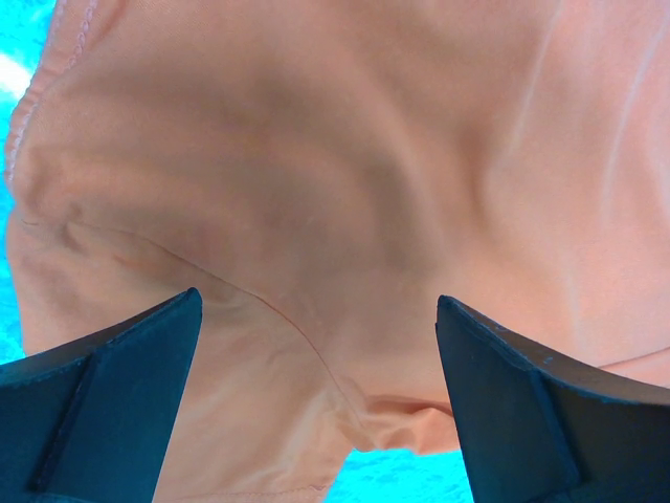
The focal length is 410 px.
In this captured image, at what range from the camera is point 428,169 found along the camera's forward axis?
0.173m

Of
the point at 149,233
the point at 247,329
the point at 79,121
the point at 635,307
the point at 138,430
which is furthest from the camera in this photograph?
the point at 635,307

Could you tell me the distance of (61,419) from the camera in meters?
0.075

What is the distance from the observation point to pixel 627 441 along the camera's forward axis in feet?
0.173

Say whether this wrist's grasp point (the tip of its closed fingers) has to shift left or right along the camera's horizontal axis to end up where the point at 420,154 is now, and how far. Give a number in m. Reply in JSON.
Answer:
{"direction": "right", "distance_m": 0.042}

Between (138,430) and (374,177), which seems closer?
(138,430)

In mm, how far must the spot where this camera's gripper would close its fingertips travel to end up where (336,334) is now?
61

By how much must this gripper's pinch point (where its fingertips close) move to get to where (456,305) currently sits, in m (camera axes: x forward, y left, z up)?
(-0.020, -0.045, 0.002)

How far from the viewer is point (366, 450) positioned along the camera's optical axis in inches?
10.33

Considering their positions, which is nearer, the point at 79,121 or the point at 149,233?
the point at 79,121

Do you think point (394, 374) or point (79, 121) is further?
point (394, 374)

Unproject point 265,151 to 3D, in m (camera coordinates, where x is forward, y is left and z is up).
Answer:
(0.150, 0.025, 0.038)

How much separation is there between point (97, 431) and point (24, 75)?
10.4cm

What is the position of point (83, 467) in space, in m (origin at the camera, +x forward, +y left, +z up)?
(0.081, 0.050, -0.043)

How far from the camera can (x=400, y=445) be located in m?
0.271

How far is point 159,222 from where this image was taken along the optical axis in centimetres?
15.2

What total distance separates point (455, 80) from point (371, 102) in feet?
0.115

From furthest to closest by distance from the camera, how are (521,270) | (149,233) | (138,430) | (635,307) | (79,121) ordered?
(635,307) → (521,270) → (149,233) → (79,121) → (138,430)

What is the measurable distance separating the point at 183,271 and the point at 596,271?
22.7cm

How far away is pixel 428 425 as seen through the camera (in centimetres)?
26.9

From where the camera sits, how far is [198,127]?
0.459ft

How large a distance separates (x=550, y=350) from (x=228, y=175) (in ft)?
0.384

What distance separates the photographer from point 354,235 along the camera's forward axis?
0.179 metres

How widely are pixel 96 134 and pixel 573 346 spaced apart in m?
0.292

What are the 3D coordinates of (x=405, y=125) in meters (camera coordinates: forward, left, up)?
(0.160, -0.028, 0.050)

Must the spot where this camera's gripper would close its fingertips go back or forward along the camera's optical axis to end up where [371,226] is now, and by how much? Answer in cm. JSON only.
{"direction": "forward", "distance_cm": 3.0}
